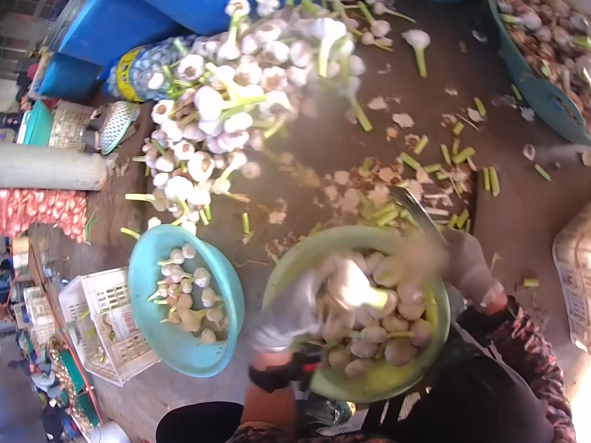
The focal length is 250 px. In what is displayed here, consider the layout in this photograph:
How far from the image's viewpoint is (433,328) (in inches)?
15.29

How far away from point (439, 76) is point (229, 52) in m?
0.491

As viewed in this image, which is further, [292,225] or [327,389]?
[292,225]

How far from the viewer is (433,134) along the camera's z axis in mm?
471

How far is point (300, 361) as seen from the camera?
0.317 m

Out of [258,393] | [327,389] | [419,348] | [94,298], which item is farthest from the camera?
[94,298]

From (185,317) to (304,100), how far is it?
2.226ft

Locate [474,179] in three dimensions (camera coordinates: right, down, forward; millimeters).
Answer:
(377, -97, 431)

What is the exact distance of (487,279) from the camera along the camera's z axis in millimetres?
272

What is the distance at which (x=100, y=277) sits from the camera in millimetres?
578

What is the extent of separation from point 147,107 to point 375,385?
43.24 inches

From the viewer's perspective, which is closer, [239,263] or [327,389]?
[327,389]

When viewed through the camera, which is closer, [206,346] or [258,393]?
[258,393]

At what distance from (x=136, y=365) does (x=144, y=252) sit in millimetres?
357

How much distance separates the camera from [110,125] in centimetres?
71.5

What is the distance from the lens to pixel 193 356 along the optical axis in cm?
60.2

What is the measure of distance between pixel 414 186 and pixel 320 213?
0.707 ft

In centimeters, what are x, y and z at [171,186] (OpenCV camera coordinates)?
(-31.3, -9.3, 57.9)

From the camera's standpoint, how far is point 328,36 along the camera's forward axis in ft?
1.270

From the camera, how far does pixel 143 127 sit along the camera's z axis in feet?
2.447

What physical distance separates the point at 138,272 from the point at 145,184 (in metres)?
0.316

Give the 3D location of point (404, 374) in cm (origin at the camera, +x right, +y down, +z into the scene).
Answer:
(21.2, 29.7, 39.3)

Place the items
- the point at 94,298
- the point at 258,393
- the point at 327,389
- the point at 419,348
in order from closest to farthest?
the point at 258,393 → the point at 419,348 → the point at 327,389 → the point at 94,298
